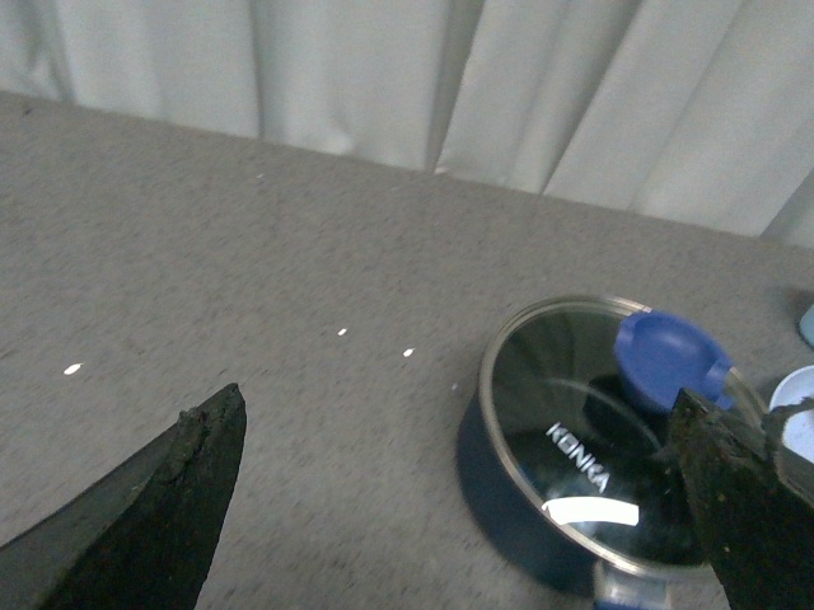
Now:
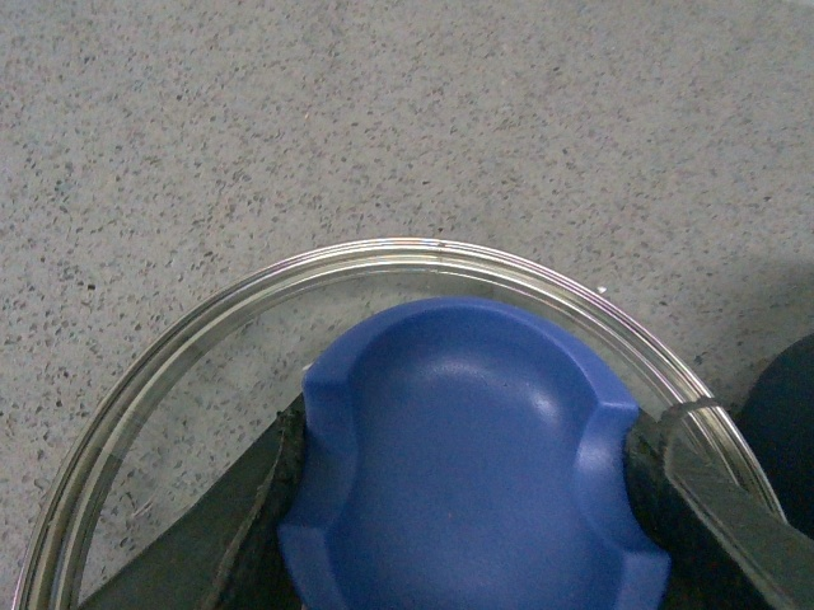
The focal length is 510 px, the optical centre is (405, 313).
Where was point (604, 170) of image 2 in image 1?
[416, 293]
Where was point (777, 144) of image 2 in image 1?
[517, 278]
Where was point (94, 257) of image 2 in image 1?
[146, 338]
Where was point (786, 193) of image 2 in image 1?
[515, 304]
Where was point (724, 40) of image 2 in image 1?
[501, 218]
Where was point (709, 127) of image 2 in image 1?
[480, 269]
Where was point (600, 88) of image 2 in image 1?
[423, 248]
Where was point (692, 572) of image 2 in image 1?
on the gripper
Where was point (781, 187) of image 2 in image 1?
[513, 301]
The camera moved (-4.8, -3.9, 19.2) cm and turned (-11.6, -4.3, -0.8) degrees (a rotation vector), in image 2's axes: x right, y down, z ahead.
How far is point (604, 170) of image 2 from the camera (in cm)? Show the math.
In image 1: (416, 293)
Lens distortion: small
Corrected for the turn = (416, 293) rotated by (11.6, 4.3, 0.8) degrees = (456, 187)
Disparity in x = 456 - 604 = -148 px
Pixels from centre = 456 - 405 = 51 px
Depth = (focal length * move right - pixels from centre * move ahead) / disparity = (510 * (-4.8) - 51 * 19.2) / (-148) = (-2448 - 979.2) / (-148) = -3427.2 / (-148) = 23.2 cm
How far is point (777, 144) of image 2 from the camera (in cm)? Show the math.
In image 1: (517, 278)
Lens distortion: small
Corrected for the turn = (517, 278) rotated by (11.6, 4.3, 0.8) degrees = (564, 171)
Disparity in x = 564 - 777 = -213 px
Pixels from centre = 564 - 405 = 159 px
Depth = (focal length * move right - pixels from centre * move ahead) / disparity = (510 * (-4.8) - 159 * 19.2) / (-213) = (-2448 - 3052.8) / (-213) = -5500.8 / (-213) = 25.8 cm
